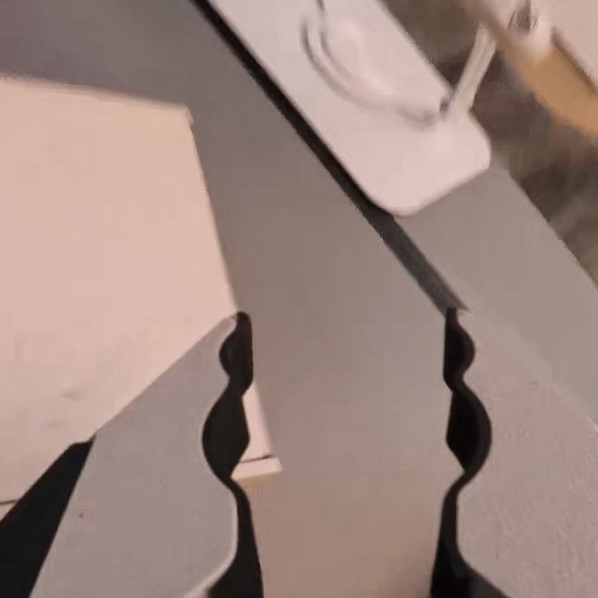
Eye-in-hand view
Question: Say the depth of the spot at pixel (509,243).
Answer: About 42.4 cm

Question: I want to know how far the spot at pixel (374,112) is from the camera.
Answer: About 41.6 cm

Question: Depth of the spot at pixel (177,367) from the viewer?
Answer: About 11.3 cm

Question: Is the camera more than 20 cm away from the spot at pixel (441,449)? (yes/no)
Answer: Yes

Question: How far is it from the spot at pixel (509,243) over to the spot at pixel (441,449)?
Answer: About 19.6 cm

